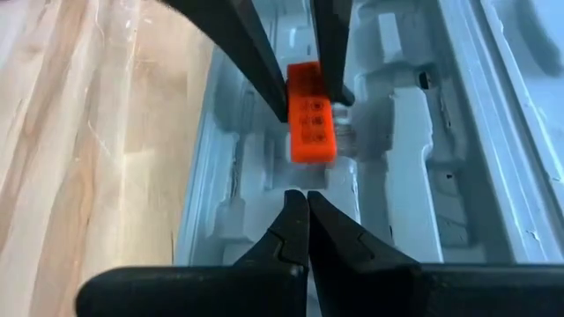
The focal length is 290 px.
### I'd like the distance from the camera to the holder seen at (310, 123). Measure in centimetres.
Somewhere near 11.3 cm.

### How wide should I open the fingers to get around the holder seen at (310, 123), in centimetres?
Something like 1.7 cm.

